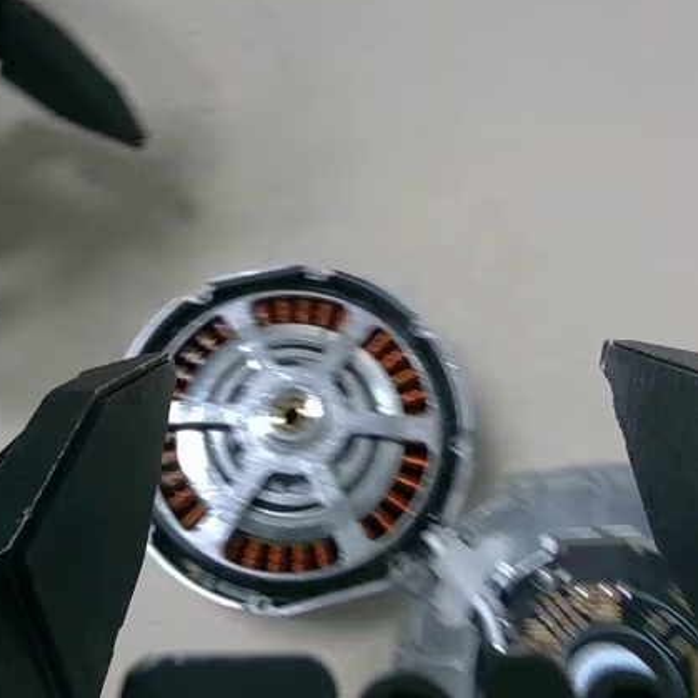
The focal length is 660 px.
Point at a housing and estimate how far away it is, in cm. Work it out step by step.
Position in the image: (299, 440)
Edge pixels: (285, 269), (326, 603)
Apparent size = √((326 − 285)² + (603 − 269)²) = 337 px
Physical size ≈ 9.3 cm
Distance = focal length × physical size ÷ apparent size = 660 × 9.3 ÷ 337 = 18.2 cm
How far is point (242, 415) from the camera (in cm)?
17.9
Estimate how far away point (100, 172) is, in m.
0.245
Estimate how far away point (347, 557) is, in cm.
16.4
